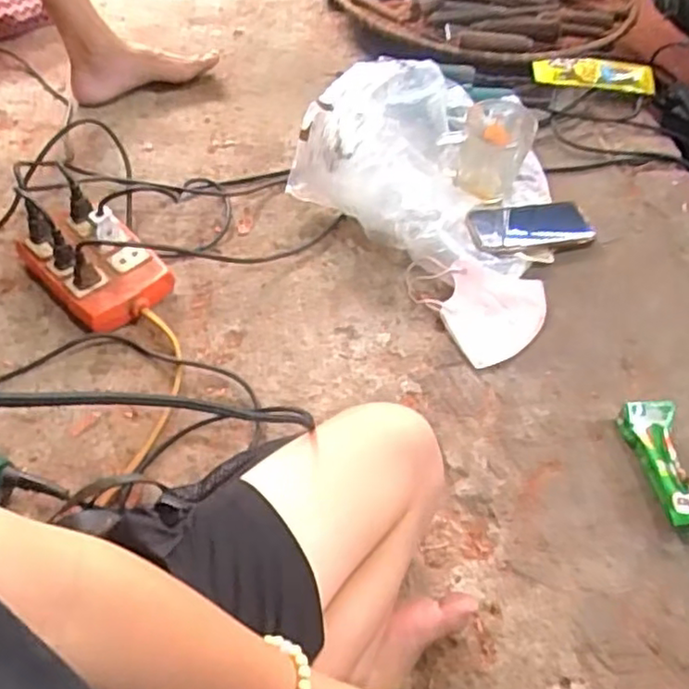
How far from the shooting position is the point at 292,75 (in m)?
0.988

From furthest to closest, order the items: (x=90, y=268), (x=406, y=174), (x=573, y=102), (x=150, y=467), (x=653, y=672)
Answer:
(x=573, y=102) > (x=406, y=174) > (x=90, y=268) > (x=150, y=467) > (x=653, y=672)

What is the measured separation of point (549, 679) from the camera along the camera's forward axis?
51.0cm

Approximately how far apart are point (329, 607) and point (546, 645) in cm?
21.3

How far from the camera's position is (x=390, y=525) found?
44.3 cm

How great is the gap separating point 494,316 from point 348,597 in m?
0.370

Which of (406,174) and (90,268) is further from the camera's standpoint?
(406,174)

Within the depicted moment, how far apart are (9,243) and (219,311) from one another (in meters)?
0.273

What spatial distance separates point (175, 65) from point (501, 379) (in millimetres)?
667

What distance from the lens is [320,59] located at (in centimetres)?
101.1

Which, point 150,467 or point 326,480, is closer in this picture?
point 326,480

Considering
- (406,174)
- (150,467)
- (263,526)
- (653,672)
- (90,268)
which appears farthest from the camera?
(406,174)

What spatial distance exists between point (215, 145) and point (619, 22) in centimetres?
62.5

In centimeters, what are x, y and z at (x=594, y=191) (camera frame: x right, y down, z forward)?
(31.2, -19.2, 81.1)

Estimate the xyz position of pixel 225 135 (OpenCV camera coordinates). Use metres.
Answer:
(-0.171, -0.299, 0.908)

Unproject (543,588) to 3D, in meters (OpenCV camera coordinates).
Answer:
(0.165, 0.203, 0.549)

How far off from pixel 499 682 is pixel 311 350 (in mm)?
345

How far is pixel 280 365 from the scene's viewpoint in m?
0.675

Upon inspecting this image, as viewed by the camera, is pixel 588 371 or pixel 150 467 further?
pixel 588 371

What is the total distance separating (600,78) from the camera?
88.9 centimetres

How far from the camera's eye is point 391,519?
0.443 metres

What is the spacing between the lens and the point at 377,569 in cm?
43.3

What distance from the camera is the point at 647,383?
65.4 centimetres
